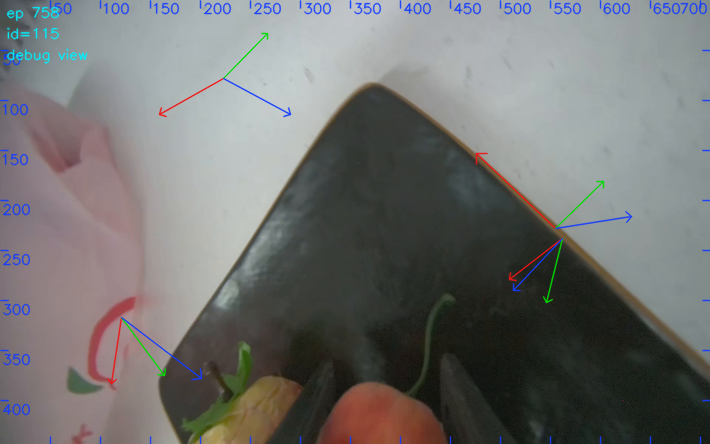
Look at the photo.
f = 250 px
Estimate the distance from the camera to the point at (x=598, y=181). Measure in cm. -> 8.5
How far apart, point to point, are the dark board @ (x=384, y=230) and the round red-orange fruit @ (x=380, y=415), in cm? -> 5.8
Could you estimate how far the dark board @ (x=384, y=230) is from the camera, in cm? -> 10.2
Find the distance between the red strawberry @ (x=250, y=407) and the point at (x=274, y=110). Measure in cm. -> 13.4
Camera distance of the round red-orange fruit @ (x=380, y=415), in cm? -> 7.5
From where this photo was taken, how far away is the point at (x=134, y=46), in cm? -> 19.6
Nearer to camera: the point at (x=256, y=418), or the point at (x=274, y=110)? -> point at (x=256, y=418)
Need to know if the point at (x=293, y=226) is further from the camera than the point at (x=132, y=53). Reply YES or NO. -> NO.
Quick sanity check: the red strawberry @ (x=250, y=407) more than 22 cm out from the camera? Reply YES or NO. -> NO.
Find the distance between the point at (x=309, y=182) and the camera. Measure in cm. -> 11.4
